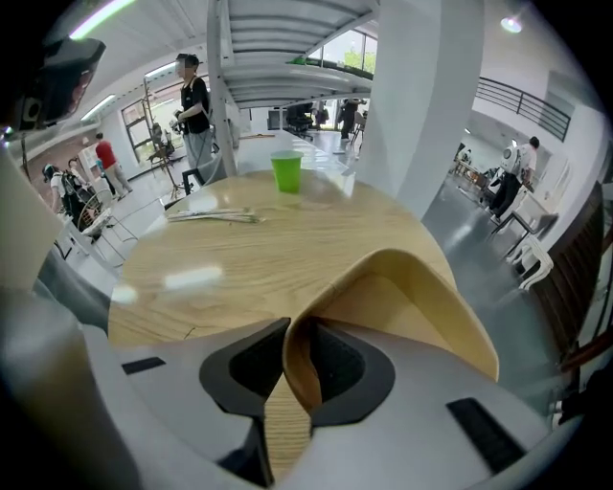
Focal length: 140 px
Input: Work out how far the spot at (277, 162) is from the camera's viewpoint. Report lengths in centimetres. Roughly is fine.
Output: About 27 cm
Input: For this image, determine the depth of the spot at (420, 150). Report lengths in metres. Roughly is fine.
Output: About 0.27 m
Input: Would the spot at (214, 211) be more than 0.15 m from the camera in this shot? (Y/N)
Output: Y
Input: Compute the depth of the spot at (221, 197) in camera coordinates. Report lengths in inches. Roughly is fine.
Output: About 12 in
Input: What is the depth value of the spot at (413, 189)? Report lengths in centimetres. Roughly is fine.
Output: About 37 cm
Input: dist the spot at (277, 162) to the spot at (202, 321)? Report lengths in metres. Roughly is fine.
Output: About 0.30 m
